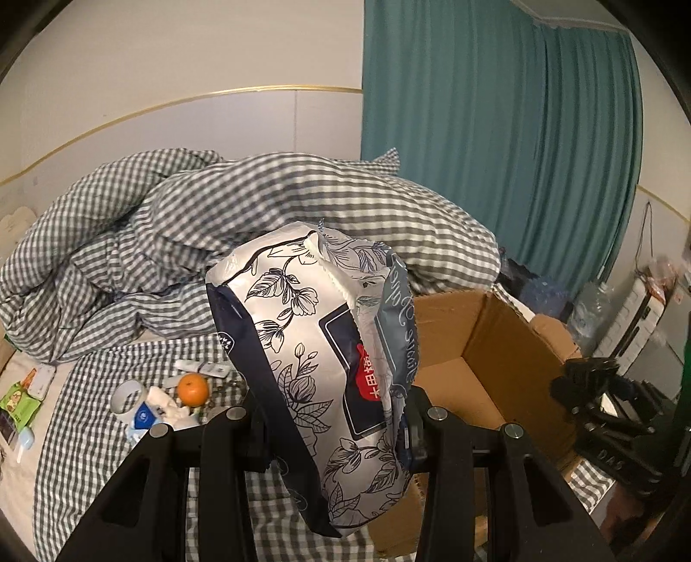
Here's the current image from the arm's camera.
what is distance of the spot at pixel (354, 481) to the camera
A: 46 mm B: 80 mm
B
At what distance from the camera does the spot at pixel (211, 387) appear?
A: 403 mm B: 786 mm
A
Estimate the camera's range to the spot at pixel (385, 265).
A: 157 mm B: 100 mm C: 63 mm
B
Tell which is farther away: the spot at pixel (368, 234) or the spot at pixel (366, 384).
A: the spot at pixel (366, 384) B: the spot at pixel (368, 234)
B
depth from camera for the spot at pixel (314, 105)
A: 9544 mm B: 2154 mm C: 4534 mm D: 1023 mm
D
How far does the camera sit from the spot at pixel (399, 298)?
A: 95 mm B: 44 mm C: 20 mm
A
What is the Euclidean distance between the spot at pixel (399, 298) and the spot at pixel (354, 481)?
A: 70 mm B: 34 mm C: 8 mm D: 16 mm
A
